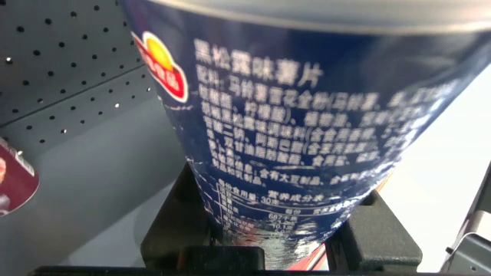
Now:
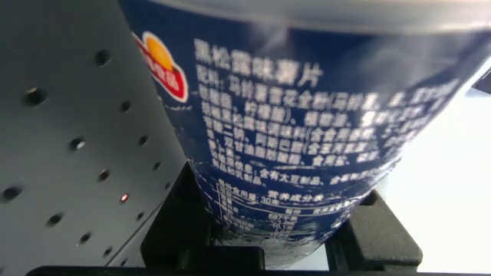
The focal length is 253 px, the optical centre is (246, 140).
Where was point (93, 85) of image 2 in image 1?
out of view
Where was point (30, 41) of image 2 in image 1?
out of view
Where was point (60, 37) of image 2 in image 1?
out of view
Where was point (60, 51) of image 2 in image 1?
out of view
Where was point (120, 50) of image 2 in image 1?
out of view
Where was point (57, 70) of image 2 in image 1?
out of view
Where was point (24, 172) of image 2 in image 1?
out of view
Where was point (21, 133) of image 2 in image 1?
out of view
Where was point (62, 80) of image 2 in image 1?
out of view
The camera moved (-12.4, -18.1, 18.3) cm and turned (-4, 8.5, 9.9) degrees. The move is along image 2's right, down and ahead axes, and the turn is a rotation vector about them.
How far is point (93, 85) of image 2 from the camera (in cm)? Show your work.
Same point in image 1: out of view, so can't triangulate
Depth ~ 9.2 cm
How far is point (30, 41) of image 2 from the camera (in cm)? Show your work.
Same point in image 1: out of view, so can't triangulate
Depth ~ 7.1 cm
